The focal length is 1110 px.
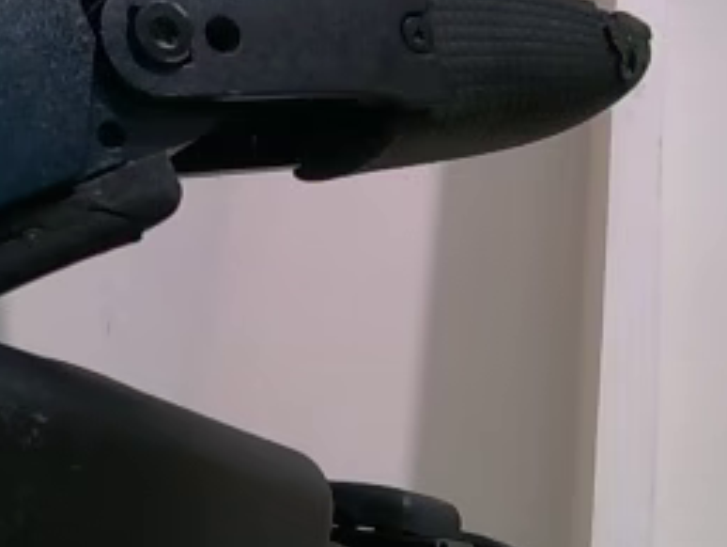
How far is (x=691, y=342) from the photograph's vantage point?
920mm

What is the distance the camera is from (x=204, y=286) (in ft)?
2.575

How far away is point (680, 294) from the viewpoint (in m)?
0.933

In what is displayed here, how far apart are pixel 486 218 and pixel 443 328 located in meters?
0.110

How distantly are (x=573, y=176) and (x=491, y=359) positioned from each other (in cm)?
18.5

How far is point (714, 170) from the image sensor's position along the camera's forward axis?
963mm

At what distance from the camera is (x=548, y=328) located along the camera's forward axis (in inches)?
38.63

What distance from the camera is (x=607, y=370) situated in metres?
0.734

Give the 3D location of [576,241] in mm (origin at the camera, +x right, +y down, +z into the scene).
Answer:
(185, -30, 1001)

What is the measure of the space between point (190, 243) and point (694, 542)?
442 millimetres

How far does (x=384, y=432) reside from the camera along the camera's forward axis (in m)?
0.967

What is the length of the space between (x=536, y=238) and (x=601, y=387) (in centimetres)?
29.4

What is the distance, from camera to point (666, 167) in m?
0.969

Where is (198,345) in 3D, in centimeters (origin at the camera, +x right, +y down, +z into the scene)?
(-11.8, 5.0, 78.6)

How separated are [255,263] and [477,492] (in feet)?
0.909

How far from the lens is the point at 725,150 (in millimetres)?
967

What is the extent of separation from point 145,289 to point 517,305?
43.4 centimetres

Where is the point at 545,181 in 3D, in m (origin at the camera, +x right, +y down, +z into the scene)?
(0.162, -0.084, 1.024)
